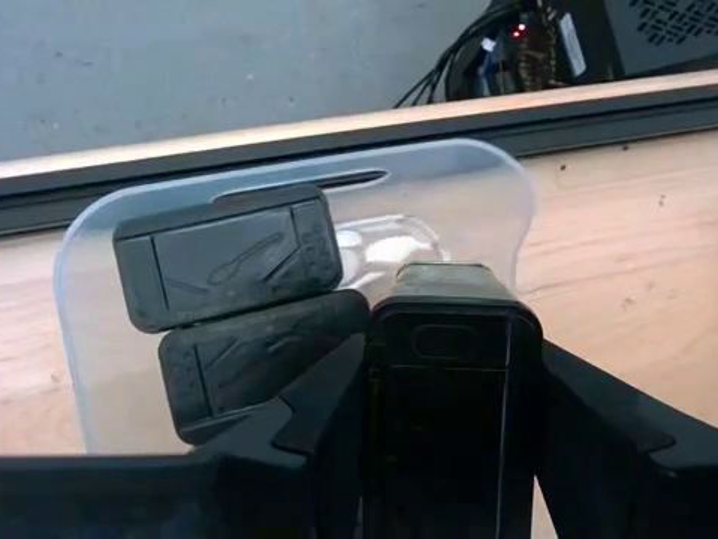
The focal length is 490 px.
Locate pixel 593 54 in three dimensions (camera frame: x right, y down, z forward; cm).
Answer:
(30.0, -27.5, 60.1)

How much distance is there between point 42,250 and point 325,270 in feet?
0.471

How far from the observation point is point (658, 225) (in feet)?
0.779

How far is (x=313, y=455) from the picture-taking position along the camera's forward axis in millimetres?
61

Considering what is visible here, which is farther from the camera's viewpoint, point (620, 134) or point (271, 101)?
point (271, 101)

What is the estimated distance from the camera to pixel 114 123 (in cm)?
105.9

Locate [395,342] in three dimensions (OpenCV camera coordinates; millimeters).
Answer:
(6, 12, 81)

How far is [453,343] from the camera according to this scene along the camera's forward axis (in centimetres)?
8.0

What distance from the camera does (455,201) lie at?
227 millimetres

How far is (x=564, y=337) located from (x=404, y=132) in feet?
0.406

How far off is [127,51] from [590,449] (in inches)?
48.54

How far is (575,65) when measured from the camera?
639 mm

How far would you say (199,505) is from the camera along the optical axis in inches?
1.44

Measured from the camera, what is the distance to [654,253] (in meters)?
0.236

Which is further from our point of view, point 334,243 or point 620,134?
point 620,134

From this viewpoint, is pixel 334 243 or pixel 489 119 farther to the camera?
pixel 489 119

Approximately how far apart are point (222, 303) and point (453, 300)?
6.9cm

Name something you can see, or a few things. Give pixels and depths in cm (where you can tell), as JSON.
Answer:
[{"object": "dark tin", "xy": [448, 352], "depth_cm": 8.0}, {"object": "clear bin", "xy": [483, 207]}]
